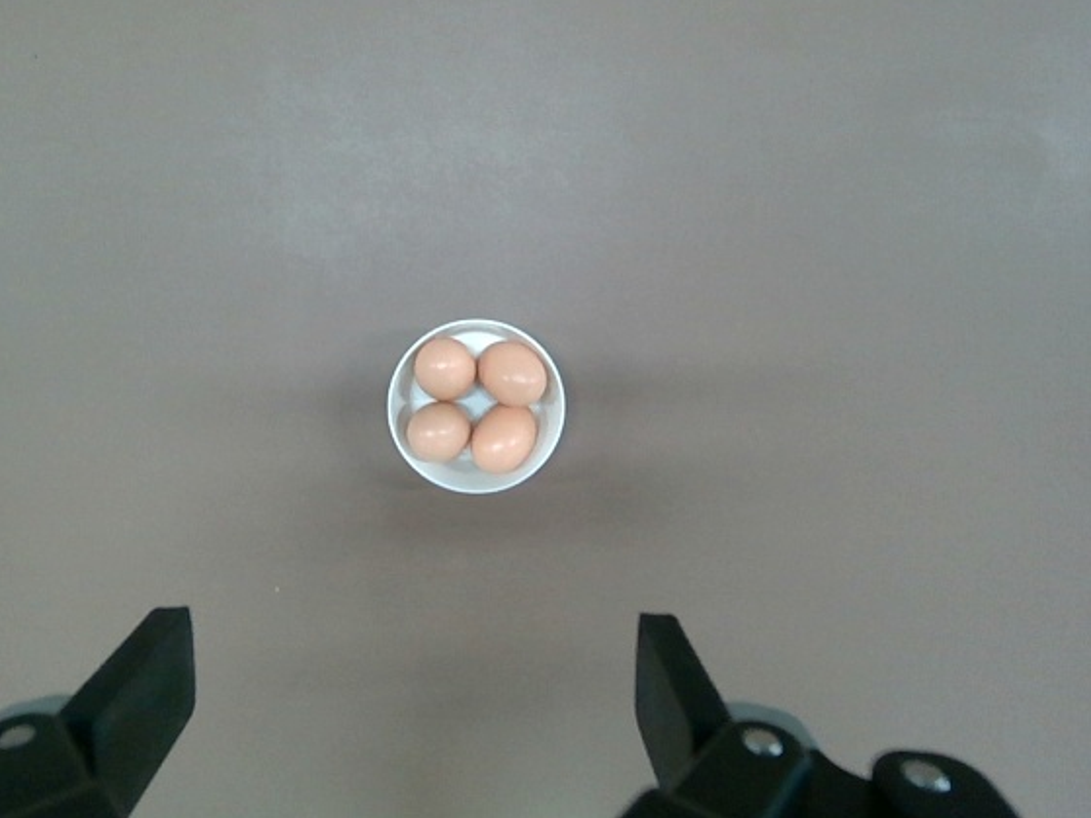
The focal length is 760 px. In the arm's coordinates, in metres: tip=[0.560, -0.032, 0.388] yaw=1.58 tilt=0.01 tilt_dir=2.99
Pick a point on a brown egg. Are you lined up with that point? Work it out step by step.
Brown egg: pixel (502, 438)
Spot straight below the gripper: (449, 390)
Gap right in the picture: about 0.035 m
Gap up in the picture: about -0.032 m
Picture right, in the arm's axes = (cos(yaw), sin(yaw)) = (cos(1.58), sin(1.58)) = (-0.009, 1.000)
Picture up, in the arm's axes = (-sin(yaw), cos(yaw)) = (-1.000, -0.009)
Move = gap right * picture right + gap up * picture up = 0.035 * (-0.009, 1.000) + (-0.032) * (-1.000, -0.009) = (0.032, 0.035) m
Goal = tip + move = (0.560, -0.032) + (0.032, 0.035) = (0.592, 0.003) m
Distance to move = sqrt(0.032^2 + 0.035^2) = 0.047 m
Lined up (within 0.02 m)? 0.047 >= 0.02, so no
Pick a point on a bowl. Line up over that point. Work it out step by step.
Bowl: pixel (459, 477)
Spot straight below the gripper: (449, 390)
Gap right in the picture: about 0.005 m
Gap up in the picture: about -0.061 m
Picture right, in the arm's axes = (cos(yaw), sin(yaw)) = (cos(1.58), sin(1.58)) = (-0.009, 1.000)
Picture up, in the arm's axes = (-sin(yaw), cos(yaw)) = (-1.000, -0.009)
Move = gap right * picture right + gap up * picture up = 0.005 * (-0.009, 1.000) + (-0.061) * (-1.000, -0.009) = (0.061, 0.006) m
Goal = tip + move = (0.560, -0.032) + (0.061, 0.006) = (0.621, -0.026) m
Distance to move = sqrt(0.061^2 + 0.006^2) = 0.061 m
Lined up before moving (within 0.02 m)? 0.061 >= 0.02, so no
